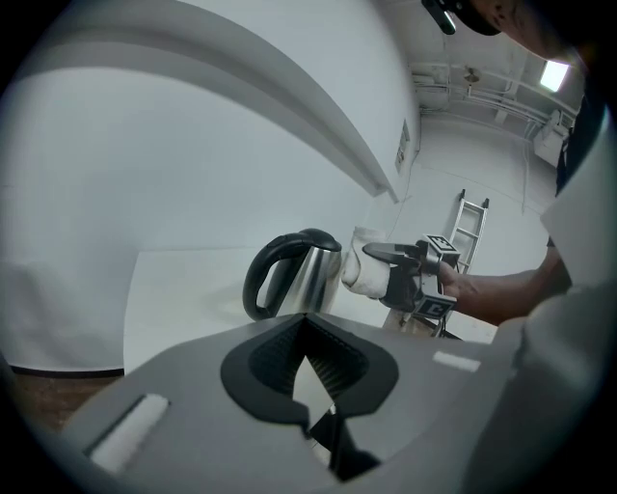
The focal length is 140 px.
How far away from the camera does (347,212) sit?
1.16 metres

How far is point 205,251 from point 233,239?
0.408ft

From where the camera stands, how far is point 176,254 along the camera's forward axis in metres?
0.39

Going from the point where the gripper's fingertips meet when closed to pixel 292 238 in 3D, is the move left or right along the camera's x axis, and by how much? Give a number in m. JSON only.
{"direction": "left", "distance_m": 0.032}

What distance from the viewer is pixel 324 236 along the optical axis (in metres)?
0.26

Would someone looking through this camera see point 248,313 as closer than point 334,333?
No

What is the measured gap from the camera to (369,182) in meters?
1.24

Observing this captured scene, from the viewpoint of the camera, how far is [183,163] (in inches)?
13.04

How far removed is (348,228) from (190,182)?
117.4 centimetres

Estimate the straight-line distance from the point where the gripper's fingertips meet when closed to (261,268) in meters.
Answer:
0.12

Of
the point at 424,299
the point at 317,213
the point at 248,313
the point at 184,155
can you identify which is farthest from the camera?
the point at 317,213

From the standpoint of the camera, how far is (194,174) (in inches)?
14.54

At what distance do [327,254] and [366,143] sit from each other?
0.80 m

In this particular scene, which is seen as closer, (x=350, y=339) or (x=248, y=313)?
(x=350, y=339)

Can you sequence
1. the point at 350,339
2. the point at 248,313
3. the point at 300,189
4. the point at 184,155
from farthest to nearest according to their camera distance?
the point at 300,189
the point at 184,155
the point at 248,313
the point at 350,339

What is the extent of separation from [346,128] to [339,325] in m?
0.84

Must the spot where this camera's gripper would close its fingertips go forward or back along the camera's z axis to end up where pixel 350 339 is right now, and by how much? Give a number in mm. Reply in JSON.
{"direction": "back", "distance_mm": 41}

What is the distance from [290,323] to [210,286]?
351 millimetres

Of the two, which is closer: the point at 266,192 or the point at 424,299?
the point at 424,299

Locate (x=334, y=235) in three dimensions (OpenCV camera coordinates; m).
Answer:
(0.211, -0.075, 1.149)

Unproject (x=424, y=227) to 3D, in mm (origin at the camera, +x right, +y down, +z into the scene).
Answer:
(1552, -240, 1619)

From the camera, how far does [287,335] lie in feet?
0.28

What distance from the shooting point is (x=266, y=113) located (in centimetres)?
43.0

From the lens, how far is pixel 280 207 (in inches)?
26.56

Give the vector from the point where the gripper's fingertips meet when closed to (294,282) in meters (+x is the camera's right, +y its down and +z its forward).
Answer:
(-0.031, 0.012, 0.140)

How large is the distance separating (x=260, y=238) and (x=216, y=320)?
0.46m

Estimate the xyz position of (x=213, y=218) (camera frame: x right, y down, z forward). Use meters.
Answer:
(-0.346, -0.099, 0.476)
